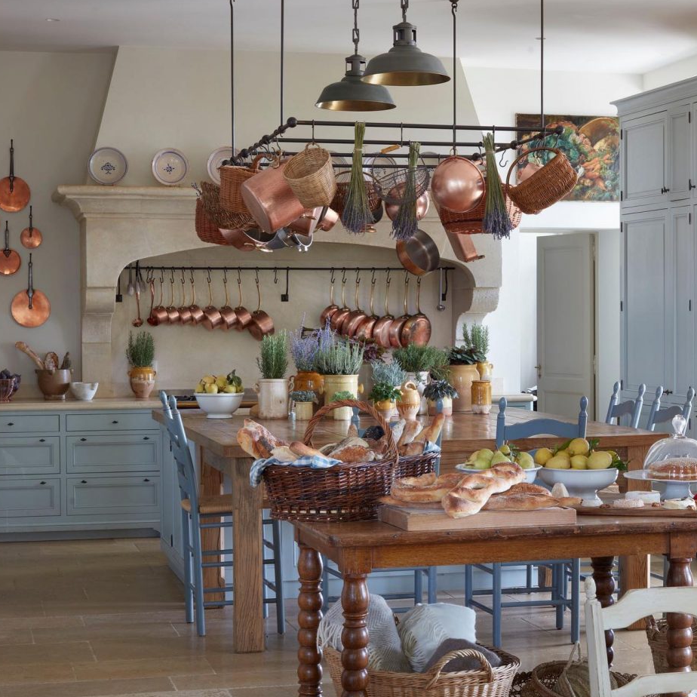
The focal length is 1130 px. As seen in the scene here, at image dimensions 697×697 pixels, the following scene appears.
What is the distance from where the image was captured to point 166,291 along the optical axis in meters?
7.83

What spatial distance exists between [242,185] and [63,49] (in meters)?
4.11

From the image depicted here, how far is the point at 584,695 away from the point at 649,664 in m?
1.09

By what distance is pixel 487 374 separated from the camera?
624 cm

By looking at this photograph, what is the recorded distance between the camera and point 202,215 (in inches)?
204

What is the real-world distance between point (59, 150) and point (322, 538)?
5.55 metres

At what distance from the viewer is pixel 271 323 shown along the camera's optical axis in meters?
7.91

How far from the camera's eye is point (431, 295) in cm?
830

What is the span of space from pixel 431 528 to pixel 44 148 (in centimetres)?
572

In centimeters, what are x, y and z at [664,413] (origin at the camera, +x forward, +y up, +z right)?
(552, -32, 155)

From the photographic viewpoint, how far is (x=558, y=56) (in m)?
7.91

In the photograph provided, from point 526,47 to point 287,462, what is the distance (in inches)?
217

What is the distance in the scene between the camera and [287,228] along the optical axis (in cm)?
490

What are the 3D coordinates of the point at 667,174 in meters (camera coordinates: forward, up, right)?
(6.84, 1.06, 1.93)

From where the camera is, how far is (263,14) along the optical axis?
22.0 feet

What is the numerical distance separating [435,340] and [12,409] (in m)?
3.07

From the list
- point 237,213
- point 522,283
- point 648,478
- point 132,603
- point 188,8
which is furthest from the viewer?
point 522,283

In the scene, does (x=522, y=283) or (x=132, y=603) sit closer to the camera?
(x=132, y=603)

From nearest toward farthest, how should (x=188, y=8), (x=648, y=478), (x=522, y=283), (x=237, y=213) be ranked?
(x=648, y=478), (x=237, y=213), (x=188, y=8), (x=522, y=283)

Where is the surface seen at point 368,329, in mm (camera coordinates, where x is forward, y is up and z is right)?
(7949, 136, 141)

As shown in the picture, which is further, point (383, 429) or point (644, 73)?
point (644, 73)

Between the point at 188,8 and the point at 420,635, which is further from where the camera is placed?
the point at 188,8

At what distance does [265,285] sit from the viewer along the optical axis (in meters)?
7.99
